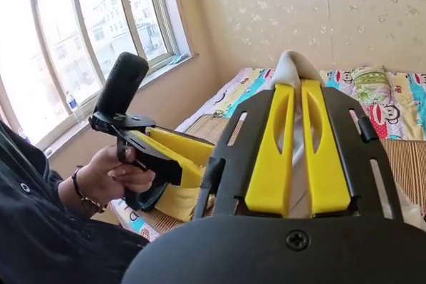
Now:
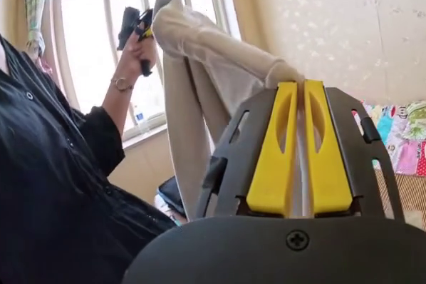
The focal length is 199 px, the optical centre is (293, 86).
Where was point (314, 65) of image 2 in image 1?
[257, 29]
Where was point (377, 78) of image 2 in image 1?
[322, 44]
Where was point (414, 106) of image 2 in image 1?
[359, 72]
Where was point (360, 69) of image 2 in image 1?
[304, 35]
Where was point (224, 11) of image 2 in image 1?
out of view
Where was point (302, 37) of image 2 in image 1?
[243, 0]
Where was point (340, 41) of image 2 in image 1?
[285, 5]
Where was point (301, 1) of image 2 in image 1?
out of view
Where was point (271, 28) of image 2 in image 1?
out of view
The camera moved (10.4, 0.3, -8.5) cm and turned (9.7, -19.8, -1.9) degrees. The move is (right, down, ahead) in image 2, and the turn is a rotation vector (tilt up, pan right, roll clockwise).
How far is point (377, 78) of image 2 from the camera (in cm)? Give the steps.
In image 1: (322, 44)
Lens distortion: too large to triangulate
Depth by eye ≈ 170.3 cm
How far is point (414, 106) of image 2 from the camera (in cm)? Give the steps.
In image 1: (359, 72)
Lens distortion: too large to triangulate
Depth by eye ≈ 142.5 cm
